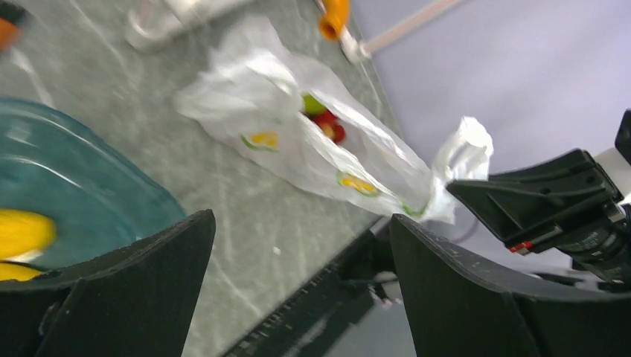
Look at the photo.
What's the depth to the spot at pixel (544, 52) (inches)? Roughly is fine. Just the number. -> 22
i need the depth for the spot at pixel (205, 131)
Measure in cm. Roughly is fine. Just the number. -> 45
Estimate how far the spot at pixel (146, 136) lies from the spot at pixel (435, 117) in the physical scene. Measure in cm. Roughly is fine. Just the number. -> 60
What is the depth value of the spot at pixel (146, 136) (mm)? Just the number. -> 411
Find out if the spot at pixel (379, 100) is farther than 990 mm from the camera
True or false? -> False
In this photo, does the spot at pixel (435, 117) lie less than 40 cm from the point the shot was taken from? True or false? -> False
